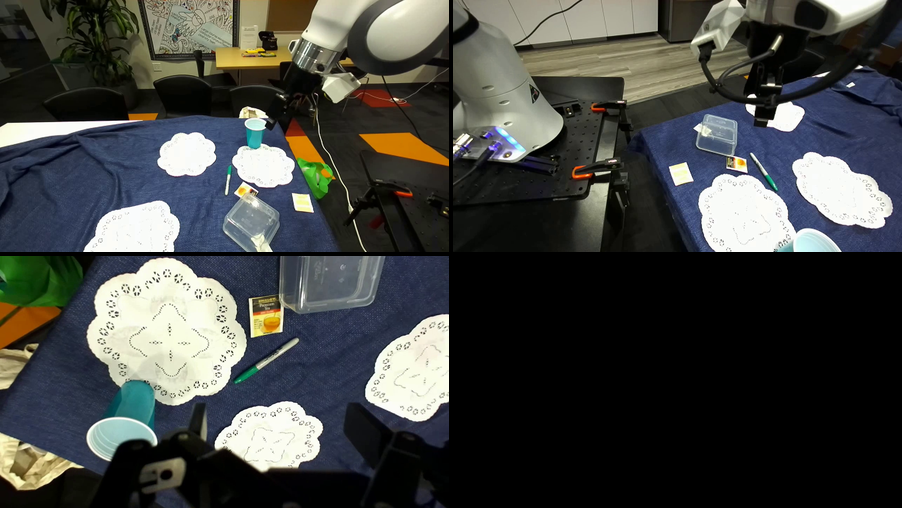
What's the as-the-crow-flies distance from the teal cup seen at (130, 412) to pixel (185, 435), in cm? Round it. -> Somewhere around 28 cm.
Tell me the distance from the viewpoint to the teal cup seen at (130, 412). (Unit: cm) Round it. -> Approximately 37 cm.
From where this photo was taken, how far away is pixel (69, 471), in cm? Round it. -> Roughly 83 cm from the viewpoint.
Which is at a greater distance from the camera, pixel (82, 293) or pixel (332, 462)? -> Pixel (332, 462) is the more distant one.
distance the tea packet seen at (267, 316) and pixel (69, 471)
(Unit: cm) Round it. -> Estimated: 81 cm.
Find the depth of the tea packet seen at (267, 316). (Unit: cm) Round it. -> Looks like 41 cm.
